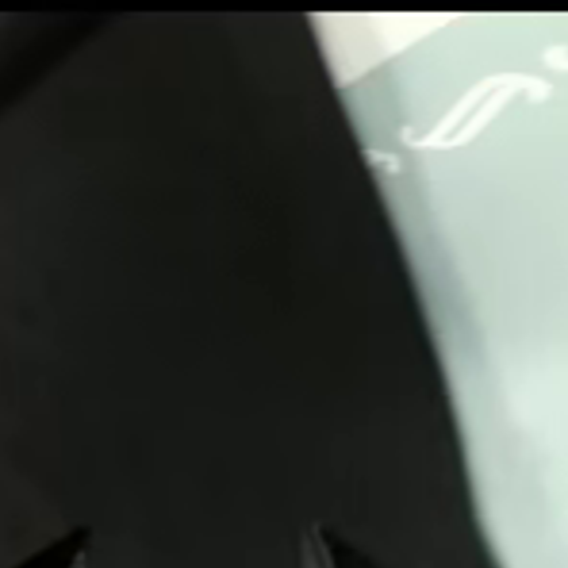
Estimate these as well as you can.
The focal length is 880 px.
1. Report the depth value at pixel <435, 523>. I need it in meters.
~0.21 meters
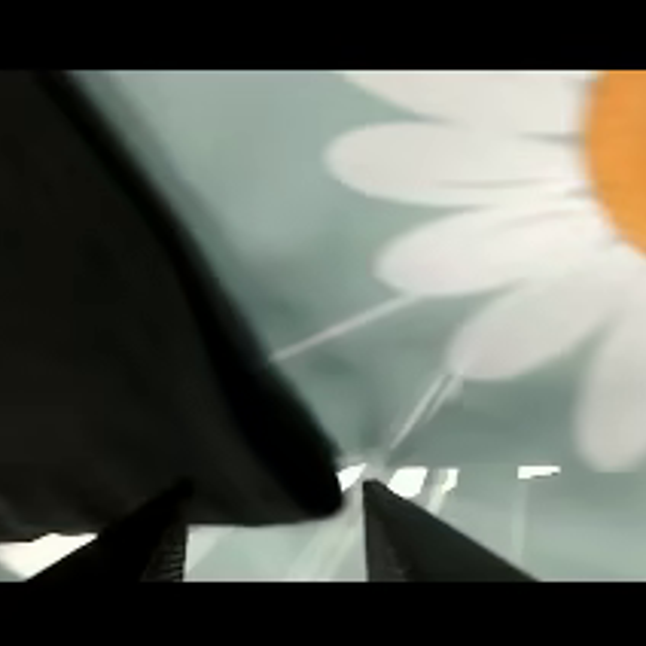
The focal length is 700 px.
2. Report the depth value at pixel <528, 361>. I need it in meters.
~0.15 meters
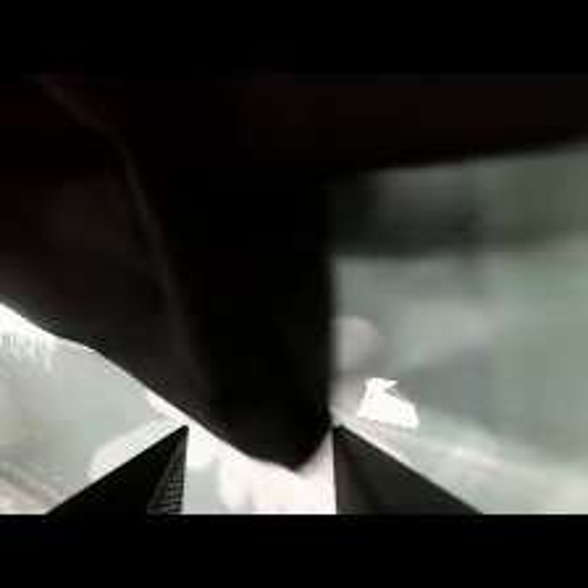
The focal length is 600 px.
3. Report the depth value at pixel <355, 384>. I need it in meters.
~0.18 meters
